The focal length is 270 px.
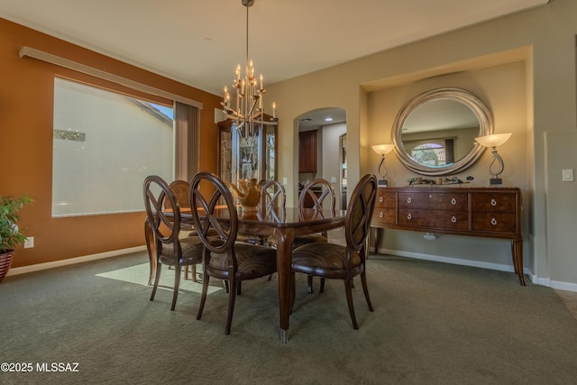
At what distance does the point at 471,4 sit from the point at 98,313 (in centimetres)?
431

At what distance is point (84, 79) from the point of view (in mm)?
3463

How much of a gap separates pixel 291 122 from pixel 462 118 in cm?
244

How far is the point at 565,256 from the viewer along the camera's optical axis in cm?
255

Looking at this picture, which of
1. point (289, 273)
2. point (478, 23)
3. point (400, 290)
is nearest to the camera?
point (289, 273)

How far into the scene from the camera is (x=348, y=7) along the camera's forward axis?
276cm

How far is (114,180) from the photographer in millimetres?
4082

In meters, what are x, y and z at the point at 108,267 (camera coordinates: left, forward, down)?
(2.13, 3.23, 0.88)

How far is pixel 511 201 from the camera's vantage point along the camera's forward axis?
2.69 m

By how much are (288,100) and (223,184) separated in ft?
10.9

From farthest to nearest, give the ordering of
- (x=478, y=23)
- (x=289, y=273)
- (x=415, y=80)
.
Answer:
1. (x=415, y=80)
2. (x=478, y=23)
3. (x=289, y=273)

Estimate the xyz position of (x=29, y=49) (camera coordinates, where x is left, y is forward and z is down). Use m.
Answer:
(2.79, 2.95, -1.54)

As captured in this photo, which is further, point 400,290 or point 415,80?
point 415,80

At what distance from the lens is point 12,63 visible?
293cm

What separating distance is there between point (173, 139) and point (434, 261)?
435cm

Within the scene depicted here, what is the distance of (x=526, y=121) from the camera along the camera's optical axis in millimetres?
3006

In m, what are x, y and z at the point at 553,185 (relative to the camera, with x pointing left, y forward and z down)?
(-2.52, 2.60, -0.07)

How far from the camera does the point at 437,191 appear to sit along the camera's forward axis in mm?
3064

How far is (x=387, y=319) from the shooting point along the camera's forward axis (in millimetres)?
1932

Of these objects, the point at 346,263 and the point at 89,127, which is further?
the point at 89,127

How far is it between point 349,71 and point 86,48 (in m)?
3.47

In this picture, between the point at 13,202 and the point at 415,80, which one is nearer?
the point at 13,202

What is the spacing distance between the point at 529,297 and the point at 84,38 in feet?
17.7
